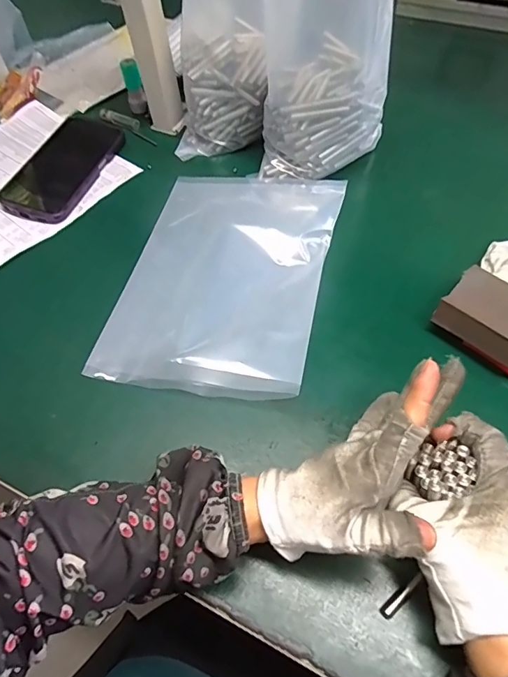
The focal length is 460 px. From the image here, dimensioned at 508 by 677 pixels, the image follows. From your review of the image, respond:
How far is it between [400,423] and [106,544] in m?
0.178

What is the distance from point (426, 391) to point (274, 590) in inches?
6.39

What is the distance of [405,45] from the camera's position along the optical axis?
73.0 cm

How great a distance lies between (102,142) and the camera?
0.582m

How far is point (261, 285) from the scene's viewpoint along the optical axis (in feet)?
1.378

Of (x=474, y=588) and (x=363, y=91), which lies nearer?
(x=474, y=588)

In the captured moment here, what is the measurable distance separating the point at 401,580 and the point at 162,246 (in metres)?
0.362

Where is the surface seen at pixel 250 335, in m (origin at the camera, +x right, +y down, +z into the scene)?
(-0.003, -0.002, 0.383)

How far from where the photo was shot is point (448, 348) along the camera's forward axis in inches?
15.57

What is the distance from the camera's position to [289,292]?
1.355 ft

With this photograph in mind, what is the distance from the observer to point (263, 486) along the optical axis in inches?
11.04

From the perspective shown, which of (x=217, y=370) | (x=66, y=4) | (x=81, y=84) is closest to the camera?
(x=217, y=370)

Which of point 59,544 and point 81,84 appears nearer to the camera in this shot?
point 59,544

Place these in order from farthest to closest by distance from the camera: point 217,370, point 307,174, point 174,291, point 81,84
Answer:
point 81,84 > point 307,174 > point 174,291 > point 217,370

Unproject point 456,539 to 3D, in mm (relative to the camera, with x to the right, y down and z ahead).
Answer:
(112, 111, 248)

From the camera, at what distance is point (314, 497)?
10.22 inches

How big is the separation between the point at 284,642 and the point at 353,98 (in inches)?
18.49

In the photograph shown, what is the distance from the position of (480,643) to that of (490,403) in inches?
7.36

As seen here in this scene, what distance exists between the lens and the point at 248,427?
362mm

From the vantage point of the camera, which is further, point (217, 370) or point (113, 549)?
point (217, 370)

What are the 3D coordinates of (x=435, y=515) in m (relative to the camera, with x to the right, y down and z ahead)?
(0.104, 0.101, 0.257)

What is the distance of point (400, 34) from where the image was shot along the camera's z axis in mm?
725

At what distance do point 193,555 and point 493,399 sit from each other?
263mm
